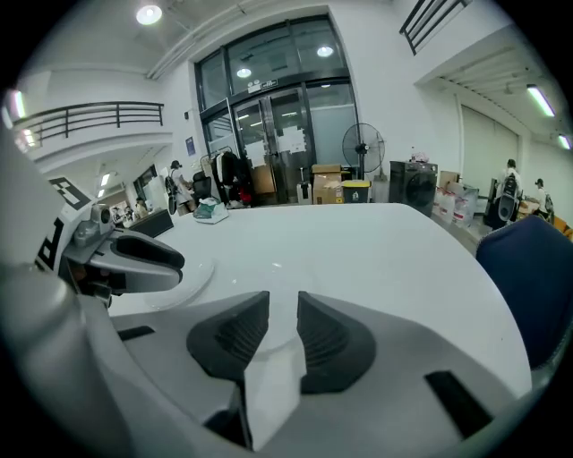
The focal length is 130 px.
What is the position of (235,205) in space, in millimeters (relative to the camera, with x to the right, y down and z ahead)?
(-1174, -482, 3060)

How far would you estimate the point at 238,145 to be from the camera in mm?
2780

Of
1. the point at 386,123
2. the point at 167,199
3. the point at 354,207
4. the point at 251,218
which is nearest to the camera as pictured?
the point at 354,207

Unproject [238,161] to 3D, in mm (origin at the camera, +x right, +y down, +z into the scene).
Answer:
(-1036, -1416, 2723)

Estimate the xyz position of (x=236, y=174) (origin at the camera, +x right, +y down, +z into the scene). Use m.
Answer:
(-1.018, -1.060, 2.628)

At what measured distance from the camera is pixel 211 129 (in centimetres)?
277.8

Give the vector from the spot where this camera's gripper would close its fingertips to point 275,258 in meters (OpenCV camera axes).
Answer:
(-0.013, 0.010, 0.151)

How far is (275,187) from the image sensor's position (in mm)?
3088

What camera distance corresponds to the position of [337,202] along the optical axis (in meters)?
2.02

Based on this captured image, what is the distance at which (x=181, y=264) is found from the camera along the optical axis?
6.06 inches

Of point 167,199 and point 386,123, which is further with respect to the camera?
point 167,199

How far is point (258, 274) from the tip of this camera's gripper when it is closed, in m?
0.13

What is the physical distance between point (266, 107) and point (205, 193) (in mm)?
2188

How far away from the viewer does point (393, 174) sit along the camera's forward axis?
1739 millimetres

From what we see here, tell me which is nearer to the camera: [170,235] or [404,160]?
[170,235]

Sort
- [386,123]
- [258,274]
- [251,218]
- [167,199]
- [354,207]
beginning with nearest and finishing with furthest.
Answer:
[258,274]
[354,207]
[251,218]
[386,123]
[167,199]

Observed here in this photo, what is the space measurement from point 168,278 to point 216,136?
3.94 m

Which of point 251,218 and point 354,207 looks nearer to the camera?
point 354,207

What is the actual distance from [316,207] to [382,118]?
2634 mm

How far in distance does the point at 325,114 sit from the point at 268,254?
9.915 ft

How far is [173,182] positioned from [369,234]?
143.93 inches

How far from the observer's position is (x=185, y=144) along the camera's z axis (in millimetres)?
2715

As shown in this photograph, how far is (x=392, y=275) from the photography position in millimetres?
168

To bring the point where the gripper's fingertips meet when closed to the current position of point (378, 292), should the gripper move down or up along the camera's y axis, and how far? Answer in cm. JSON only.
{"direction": "down", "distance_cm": 3.7}

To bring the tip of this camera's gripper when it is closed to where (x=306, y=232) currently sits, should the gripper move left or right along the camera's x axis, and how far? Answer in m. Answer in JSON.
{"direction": "right", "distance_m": 0.059}

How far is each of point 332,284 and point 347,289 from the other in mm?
23

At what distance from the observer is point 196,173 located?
91.74 inches
